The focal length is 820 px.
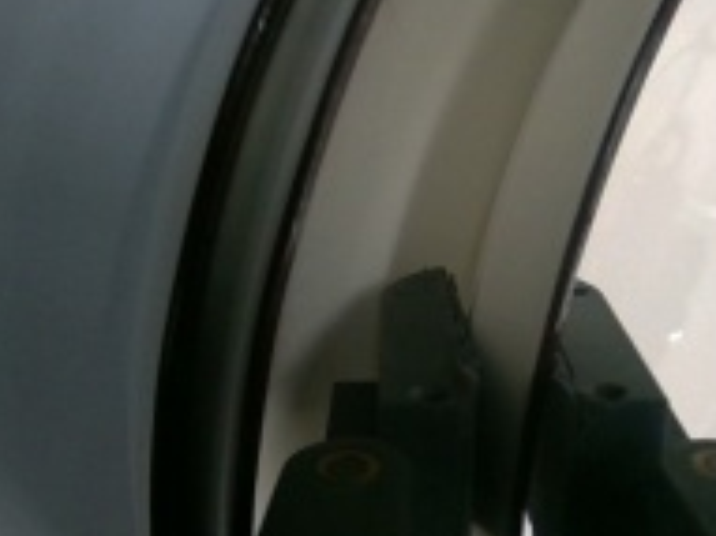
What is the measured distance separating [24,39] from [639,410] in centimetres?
7.5

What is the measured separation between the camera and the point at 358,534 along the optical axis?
2.47 inches

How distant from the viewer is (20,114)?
0.306 ft

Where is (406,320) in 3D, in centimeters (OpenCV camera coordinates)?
(0.6, 0.6, 9.3)

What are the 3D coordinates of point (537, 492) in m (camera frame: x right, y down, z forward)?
(0.020, 0.024, 0.087)

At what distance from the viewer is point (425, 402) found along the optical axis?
7.8 cm

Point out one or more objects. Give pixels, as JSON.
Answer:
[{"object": "dark-edged dish", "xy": [238, 219]}]

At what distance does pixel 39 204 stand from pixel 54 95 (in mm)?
13

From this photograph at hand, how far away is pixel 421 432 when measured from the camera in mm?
78

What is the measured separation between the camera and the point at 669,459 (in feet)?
0.233

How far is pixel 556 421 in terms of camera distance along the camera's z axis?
8.2 cm

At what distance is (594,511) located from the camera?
0.253 feet

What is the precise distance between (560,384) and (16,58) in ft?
0.221

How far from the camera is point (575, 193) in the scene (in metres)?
0.088
